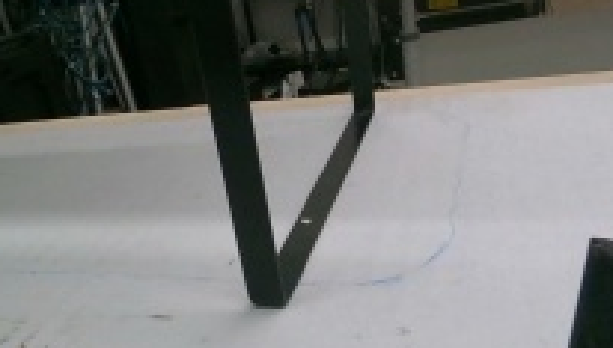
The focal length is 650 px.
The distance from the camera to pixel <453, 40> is 5.3 ft.
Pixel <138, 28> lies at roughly 8.0 ft from the camera.
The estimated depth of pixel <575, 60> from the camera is 5.3 ft.
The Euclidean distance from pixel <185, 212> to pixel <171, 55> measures 7.4 ft.
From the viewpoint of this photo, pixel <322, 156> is 1.1 ft away.
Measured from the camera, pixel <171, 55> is 8.0 ft away.
